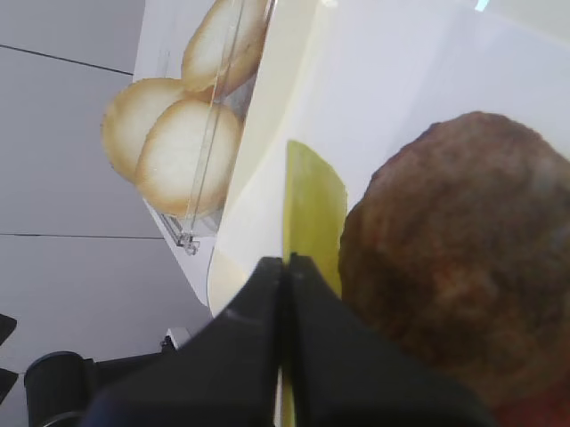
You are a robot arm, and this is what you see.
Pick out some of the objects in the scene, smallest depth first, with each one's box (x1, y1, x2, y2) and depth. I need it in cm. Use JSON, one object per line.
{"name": "brown meat patty", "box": [339, 112, 570, 406], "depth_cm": 13.2}
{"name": "clear plastic tray", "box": [155, 0, 274, 254], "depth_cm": 38.2}
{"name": "black cylindrical object", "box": [24, 352, 92, 427], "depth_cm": 44.8}

